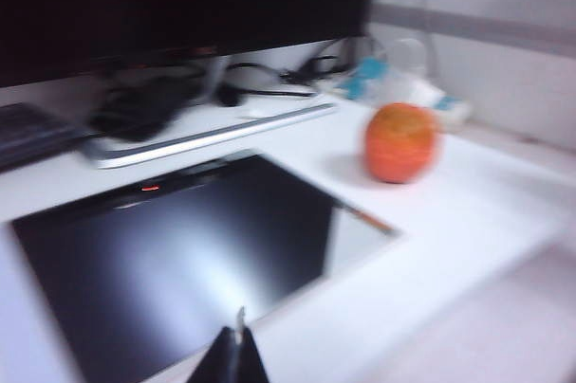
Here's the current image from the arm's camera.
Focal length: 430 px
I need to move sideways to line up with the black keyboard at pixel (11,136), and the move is 25 centimeters to the left.
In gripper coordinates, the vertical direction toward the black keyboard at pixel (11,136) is down.
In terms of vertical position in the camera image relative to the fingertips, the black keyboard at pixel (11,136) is further up.
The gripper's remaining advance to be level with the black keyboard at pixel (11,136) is 32 centimeters.
